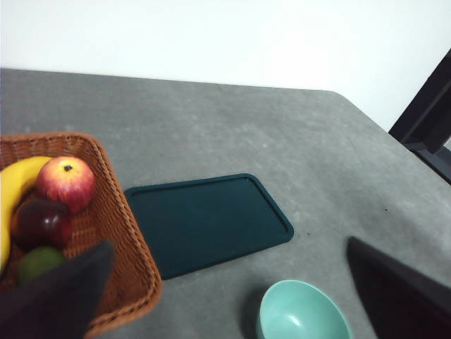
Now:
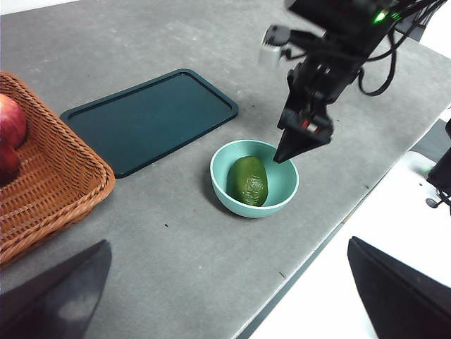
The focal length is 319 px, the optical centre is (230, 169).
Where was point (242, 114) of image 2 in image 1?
[295, 239]
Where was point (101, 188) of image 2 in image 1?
[146, 302]
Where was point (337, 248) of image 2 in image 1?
out of view
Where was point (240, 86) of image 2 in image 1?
[299, 207]
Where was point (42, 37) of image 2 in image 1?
[131, 105]
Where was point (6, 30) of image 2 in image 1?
[101, 89]
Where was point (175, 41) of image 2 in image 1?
[246, 143]
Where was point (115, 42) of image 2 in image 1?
[193, 129]
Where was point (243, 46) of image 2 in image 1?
[308, 166]
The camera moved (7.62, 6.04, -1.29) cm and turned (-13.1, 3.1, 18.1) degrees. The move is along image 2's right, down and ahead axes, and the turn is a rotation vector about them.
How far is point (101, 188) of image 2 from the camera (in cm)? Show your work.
Same point in image 1: (146, 302)
Lens distortion: small
Without the rotation = (146, 302) rotated by (13.1, -3.1, -18.1) degrees = (166, 245)
Disparity in x = 166 - 101 = 65 px
Pixels from centre = 166 - 230 = -64 px
Depth = (focal length × move right - pixels from centre × move ahead) / disparity = (319 × 7.62 - (-64) × (-1.29)) / 65 = (2430.78 - 82.56) / 65 = 2348.22 / 65 = 36.1 cm
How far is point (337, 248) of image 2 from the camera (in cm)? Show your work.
Same point in image 1: out of view, so can't triangulate
Estimated depth ≈ 43.9 cm
